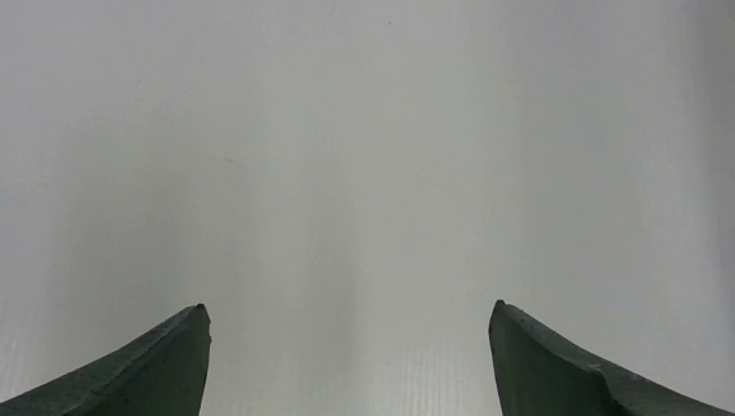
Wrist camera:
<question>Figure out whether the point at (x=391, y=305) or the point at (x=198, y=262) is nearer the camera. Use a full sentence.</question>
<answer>Between the point at (x=391, y=305) and the point at (x=198, y=262), the nearer to the camera turns out to be the point at (x=198, y=262).</answer>
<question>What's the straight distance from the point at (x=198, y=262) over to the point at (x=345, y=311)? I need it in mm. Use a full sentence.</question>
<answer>The vector from the point at (x=198, y=262) to the point at (x=345, y=311) has a length of 84 mm.</answer>
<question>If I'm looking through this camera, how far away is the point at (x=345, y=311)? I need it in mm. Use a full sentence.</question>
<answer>In this image, the depth of the point at (x=345, y=311) is roughly 305 mm.</answer>
